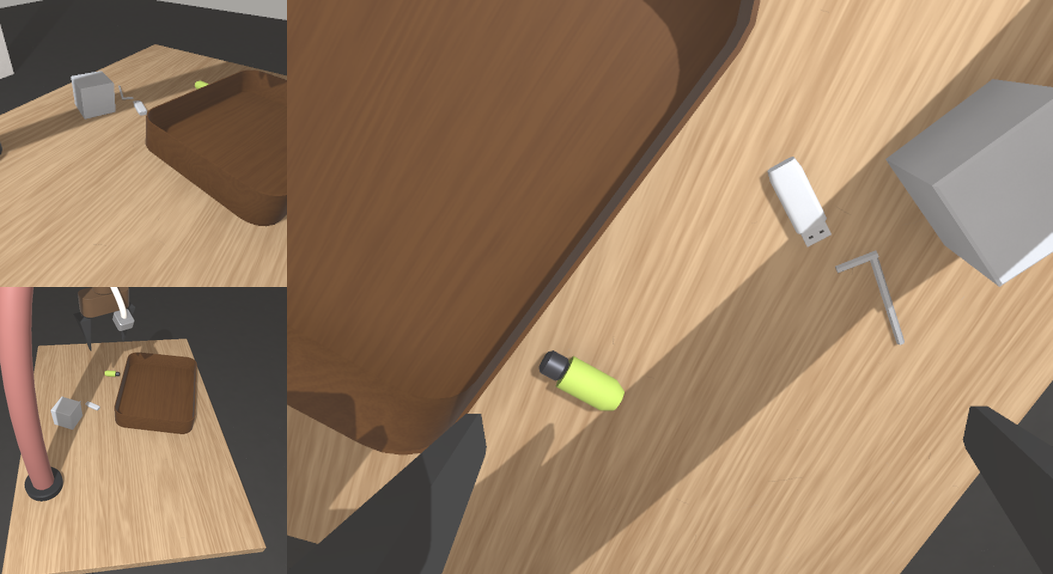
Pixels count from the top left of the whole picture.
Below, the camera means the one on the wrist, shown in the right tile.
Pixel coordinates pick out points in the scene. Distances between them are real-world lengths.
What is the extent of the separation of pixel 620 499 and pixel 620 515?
1.5 cm

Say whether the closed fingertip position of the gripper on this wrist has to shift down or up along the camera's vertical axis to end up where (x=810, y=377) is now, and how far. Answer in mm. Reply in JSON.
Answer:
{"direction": "down", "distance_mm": 27}

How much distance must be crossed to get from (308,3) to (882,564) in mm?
475

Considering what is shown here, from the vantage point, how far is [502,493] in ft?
1.27

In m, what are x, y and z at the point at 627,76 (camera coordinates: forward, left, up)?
(0.283, 0.020, 0.101)

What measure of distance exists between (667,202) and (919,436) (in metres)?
0.22

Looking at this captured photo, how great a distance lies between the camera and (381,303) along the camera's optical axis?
0.33 m

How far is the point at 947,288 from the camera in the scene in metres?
0.33

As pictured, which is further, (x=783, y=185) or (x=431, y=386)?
(x=431, y=386)

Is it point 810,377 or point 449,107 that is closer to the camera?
point 449,107

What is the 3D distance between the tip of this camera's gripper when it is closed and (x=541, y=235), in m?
0.22

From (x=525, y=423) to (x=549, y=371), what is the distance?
0.06m

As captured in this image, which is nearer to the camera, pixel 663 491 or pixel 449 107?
pixel 449 107

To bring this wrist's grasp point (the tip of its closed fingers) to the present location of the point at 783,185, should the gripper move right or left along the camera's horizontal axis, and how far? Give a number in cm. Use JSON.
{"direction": "right", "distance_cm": 4.7}

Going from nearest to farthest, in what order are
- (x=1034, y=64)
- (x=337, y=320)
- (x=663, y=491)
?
(x=1034, y=64), (x=337, y=320), (x=663, y=491)

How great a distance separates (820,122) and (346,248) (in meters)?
0.26

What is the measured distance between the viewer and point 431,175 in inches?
11.85

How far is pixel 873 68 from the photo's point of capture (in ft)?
0.93

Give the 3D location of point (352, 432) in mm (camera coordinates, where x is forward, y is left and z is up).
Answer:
(307, 165, -77)

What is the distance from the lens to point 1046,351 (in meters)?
0.35

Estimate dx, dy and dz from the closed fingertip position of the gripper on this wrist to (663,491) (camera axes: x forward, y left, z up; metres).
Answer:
(0.273, 0.015, -0.108)

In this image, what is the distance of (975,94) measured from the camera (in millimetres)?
284

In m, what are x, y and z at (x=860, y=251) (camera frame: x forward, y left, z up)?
(0.322, -0.104, 0.019)

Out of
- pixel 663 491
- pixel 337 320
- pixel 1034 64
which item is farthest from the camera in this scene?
pixel 663 491

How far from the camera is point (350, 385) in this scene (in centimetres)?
33.0

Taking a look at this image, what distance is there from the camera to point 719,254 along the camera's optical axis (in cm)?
32.2

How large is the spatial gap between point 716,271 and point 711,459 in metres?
0.13
